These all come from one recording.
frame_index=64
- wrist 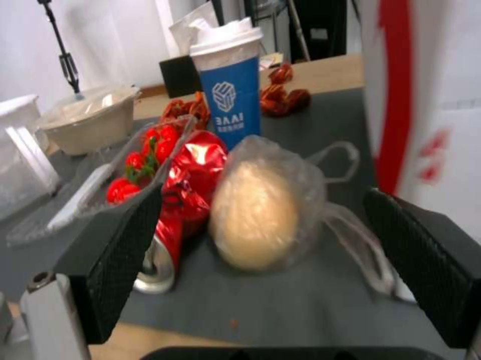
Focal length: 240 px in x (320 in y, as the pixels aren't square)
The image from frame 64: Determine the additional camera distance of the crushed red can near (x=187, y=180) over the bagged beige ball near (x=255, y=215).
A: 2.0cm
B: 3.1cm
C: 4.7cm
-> C
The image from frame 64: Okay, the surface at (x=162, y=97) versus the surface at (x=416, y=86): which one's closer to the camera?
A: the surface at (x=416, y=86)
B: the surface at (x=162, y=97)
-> A
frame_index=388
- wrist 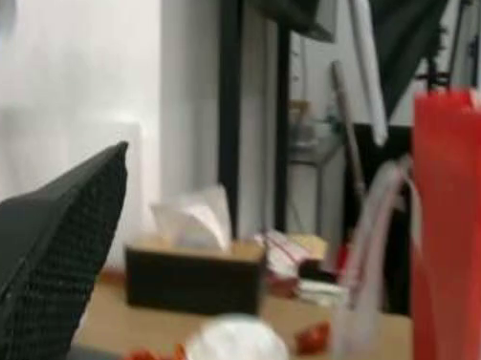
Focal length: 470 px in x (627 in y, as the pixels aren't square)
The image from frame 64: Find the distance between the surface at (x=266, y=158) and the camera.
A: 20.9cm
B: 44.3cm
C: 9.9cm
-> A
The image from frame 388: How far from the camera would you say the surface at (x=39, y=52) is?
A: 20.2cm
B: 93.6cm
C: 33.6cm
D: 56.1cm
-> B
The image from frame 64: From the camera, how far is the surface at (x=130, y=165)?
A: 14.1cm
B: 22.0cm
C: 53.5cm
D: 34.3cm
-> D
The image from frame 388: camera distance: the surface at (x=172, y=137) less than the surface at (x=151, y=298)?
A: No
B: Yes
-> A
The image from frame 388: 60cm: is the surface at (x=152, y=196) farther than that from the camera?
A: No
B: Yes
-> B
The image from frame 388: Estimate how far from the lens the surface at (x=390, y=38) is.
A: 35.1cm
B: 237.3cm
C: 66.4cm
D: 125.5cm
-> D
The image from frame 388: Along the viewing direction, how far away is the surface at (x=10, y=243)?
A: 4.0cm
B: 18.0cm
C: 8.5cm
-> C
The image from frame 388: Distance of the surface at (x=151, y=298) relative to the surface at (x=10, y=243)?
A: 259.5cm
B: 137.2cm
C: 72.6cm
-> C
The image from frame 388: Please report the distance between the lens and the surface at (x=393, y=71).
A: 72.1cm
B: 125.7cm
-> B
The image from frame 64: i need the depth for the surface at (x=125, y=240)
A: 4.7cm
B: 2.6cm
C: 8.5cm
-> C
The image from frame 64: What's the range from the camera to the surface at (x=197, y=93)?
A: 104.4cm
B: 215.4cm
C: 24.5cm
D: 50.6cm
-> D
